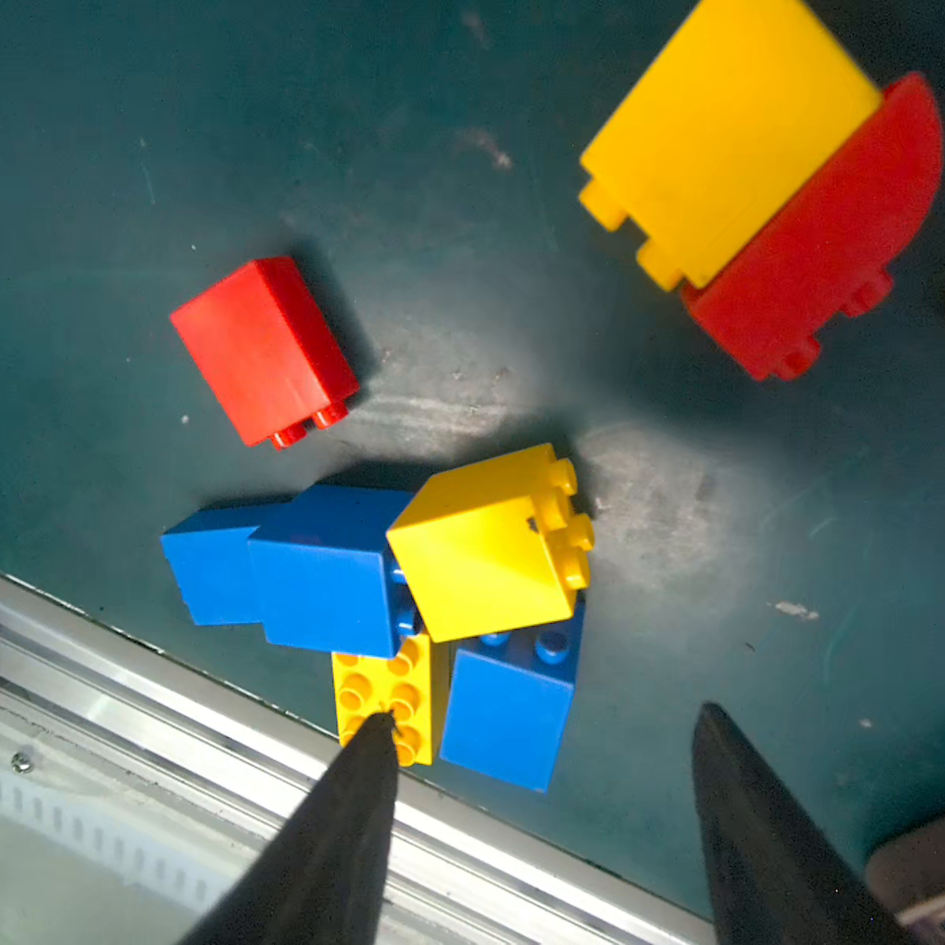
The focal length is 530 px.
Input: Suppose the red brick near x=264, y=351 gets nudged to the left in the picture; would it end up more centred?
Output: no
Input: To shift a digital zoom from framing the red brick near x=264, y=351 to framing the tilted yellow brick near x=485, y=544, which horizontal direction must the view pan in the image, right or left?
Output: right
